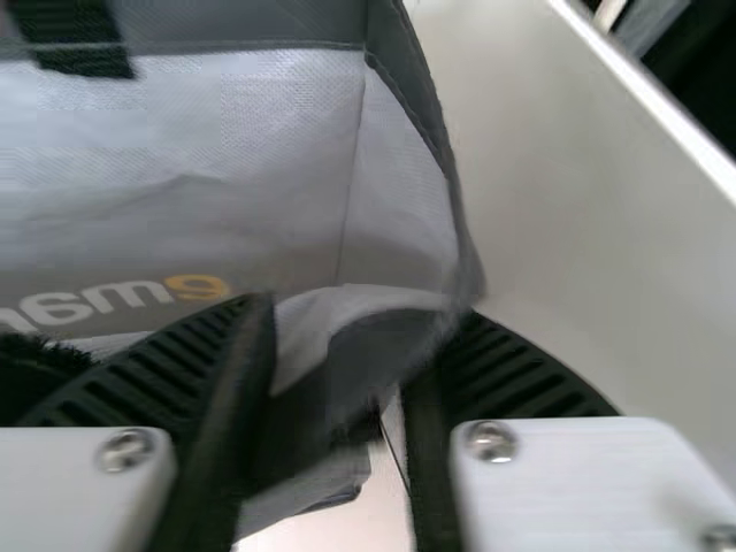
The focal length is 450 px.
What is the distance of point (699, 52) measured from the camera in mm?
509

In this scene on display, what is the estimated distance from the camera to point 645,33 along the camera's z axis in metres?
0.521

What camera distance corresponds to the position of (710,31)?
0.496 meters
